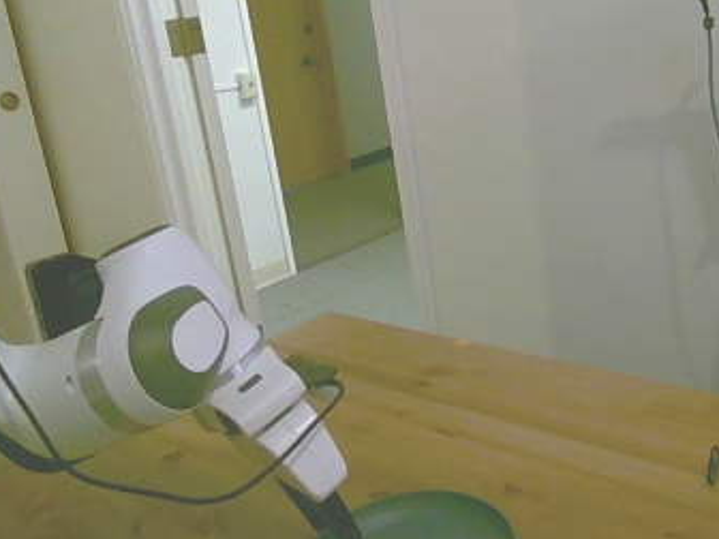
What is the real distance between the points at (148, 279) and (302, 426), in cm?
17.2
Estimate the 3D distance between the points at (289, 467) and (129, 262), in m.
0.209
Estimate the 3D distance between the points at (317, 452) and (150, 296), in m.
0.186
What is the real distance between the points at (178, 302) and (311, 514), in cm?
30.0
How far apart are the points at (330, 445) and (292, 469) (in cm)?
3.6
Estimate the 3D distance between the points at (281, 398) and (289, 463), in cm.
5.2
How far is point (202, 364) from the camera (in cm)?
63.0
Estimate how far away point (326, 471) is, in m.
0.689
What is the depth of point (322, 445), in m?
0.689
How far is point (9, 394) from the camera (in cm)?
61.9
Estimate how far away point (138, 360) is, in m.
0.594
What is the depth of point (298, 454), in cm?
67.9
